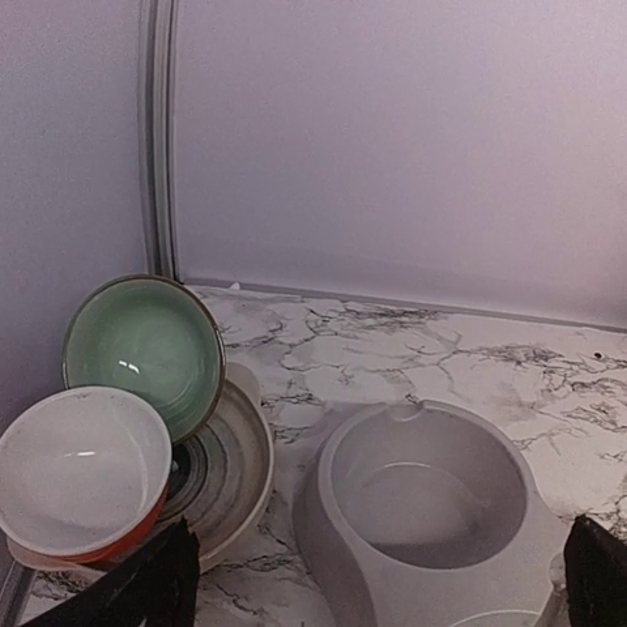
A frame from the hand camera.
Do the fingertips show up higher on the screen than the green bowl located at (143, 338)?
no
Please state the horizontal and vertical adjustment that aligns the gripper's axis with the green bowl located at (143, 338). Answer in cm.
left: 17, down: 4
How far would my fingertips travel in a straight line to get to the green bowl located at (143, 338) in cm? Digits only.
26
